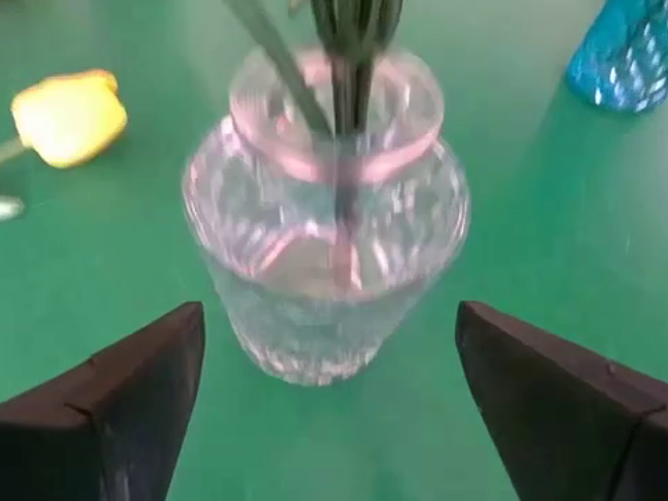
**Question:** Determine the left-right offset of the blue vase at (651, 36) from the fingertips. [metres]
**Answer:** right: 0.165 metres

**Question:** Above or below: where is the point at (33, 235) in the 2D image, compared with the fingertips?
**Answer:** above

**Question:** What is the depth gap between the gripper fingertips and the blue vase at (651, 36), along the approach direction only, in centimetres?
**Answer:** around 14.1 centimetres

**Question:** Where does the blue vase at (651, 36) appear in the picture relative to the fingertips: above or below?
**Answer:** above

